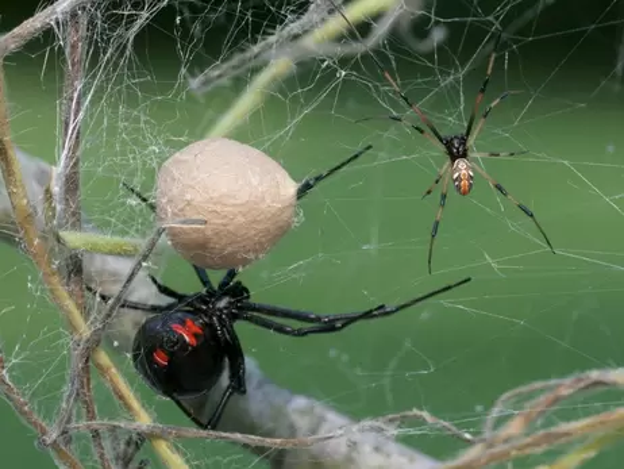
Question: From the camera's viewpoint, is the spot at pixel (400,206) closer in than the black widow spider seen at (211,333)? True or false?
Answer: false

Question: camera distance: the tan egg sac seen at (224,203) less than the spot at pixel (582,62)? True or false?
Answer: true

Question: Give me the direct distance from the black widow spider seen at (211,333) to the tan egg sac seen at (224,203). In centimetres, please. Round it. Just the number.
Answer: 3

